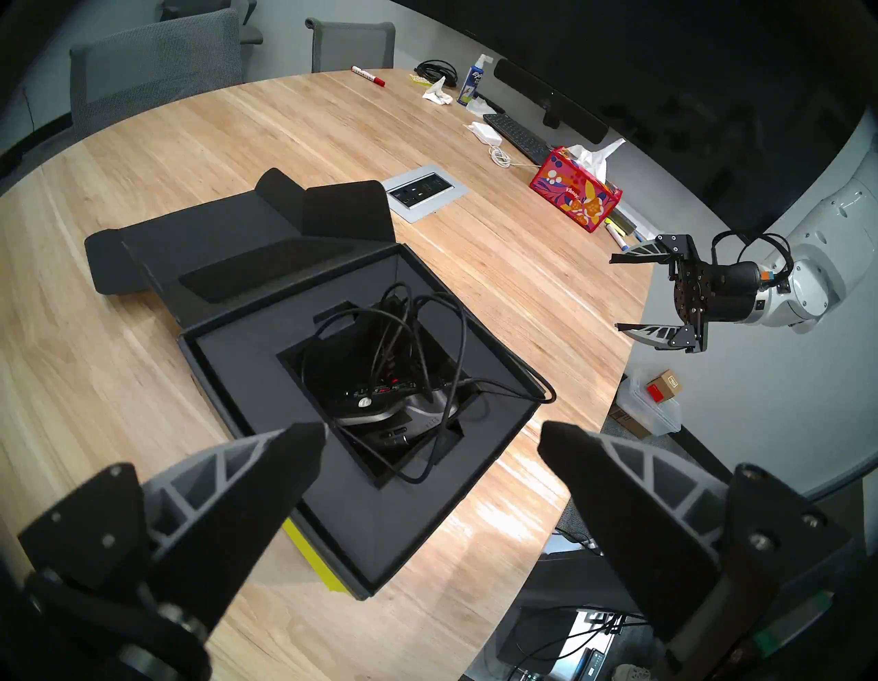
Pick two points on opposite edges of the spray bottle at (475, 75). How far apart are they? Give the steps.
Real size ~ 19.1 cm
Endpoints: (461, 104), (486, 55)
Size in pixels = sqrt((486 - 461)**2 + (104 - 55)**2) = 55 px
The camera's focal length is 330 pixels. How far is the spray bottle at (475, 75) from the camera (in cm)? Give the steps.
Distance from the camera = focal length * real size / size in pixels = 330 * 19.1 / 55 = 114.6 cm
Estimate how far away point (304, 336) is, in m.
0.258
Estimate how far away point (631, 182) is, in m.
1.160
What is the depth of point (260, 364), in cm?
23.2
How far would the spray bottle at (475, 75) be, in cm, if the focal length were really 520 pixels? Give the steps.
Distance from the camera = focal length * real size / size in pixels = 520 * 19.1 / 55 = 180.6 cm
